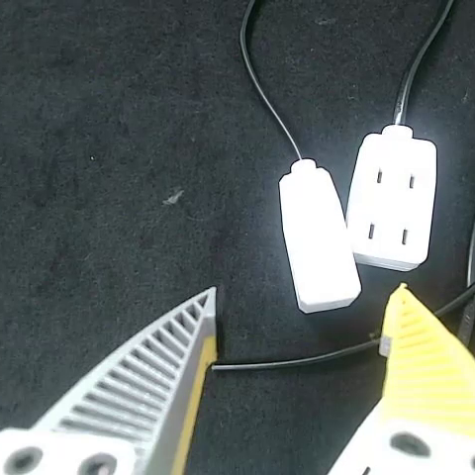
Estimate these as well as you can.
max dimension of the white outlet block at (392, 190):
2.2 inches.
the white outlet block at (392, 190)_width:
1.1 inches.
